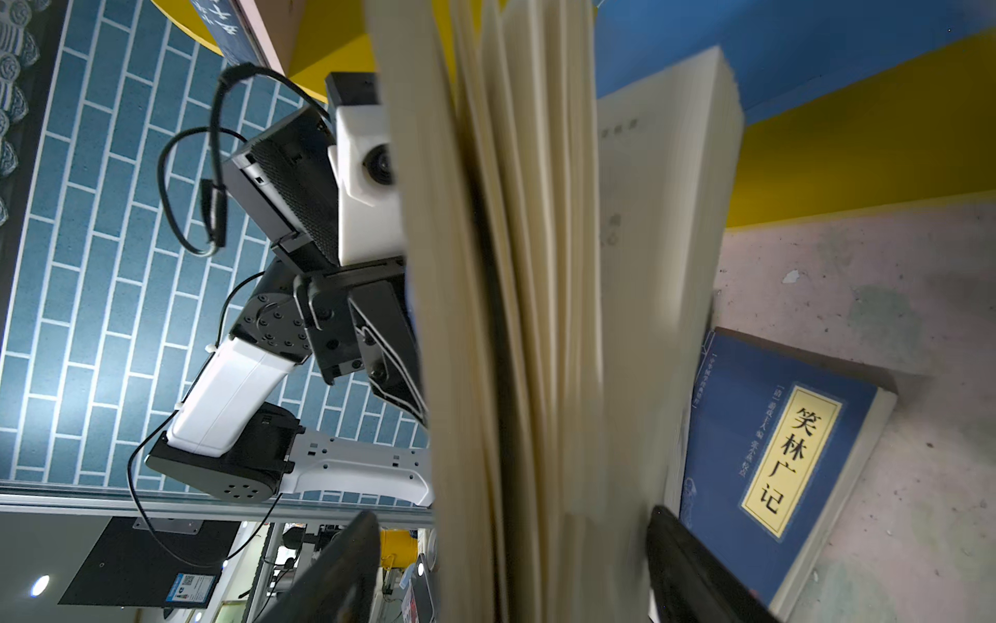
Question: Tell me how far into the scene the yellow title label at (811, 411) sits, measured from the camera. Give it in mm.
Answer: It's about 233 millimeters away.

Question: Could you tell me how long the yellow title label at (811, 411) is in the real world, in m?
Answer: Roughly 0.091 meters at its longest.

